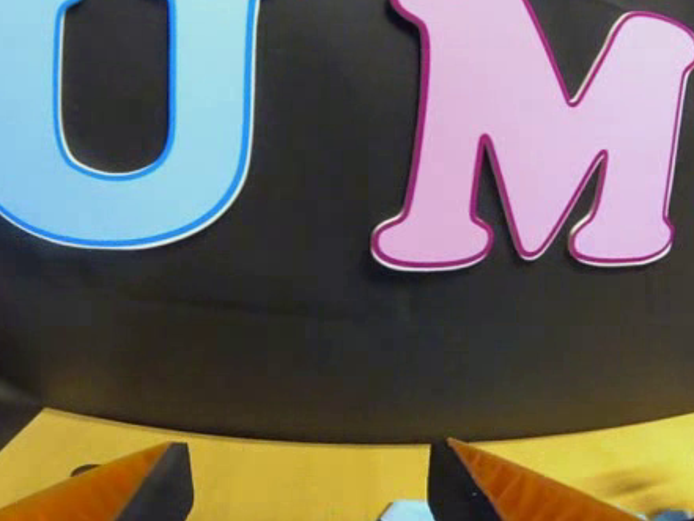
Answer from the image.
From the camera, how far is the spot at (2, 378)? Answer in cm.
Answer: Approx. 54.6 centimetres
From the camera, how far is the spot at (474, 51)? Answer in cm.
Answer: Approx. 40.9 centimetres
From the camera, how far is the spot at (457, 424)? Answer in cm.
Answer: Approx. 62.7 centimetres
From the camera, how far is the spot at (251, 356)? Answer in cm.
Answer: Approx. 53.0 centimetres
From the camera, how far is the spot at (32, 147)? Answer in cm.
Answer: Approx. 37.5 centimetres
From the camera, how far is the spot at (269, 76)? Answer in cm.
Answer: Approx. 39.2 centimetres
